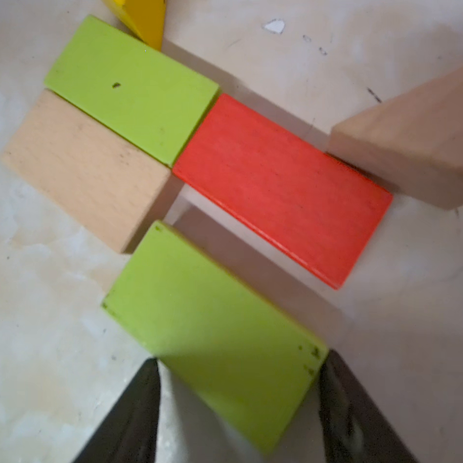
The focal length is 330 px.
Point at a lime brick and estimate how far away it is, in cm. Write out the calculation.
Position in the image: (246, 357)
Edges: (123, 270), (300, 402)
Apparent size = sqrt((300 - 123)^2 + (402 - 270)^2) = 221 px
Actual size ≈ 6.0 cm
Depth = focal length * actual size / apparent size = 330 * 6.0 / 221 = 9.0 cm
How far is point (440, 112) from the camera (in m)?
0.078
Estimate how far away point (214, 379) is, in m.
0.089
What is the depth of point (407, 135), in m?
0.079
